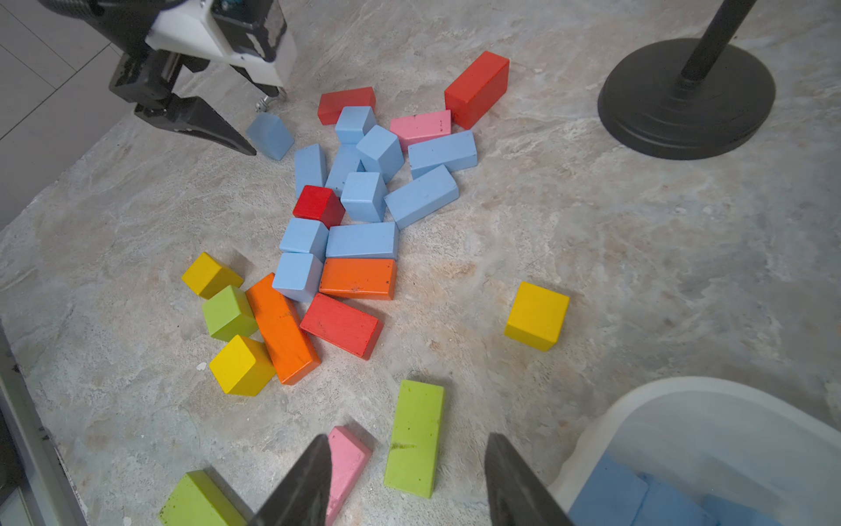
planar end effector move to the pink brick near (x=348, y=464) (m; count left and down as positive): (0.04, 0.10)
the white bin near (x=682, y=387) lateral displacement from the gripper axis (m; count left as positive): -0.12
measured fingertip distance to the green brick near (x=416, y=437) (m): 0.10
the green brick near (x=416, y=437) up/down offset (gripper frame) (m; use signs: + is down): 0.08
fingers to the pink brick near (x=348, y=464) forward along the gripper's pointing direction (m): 0.06
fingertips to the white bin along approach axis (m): 0.03
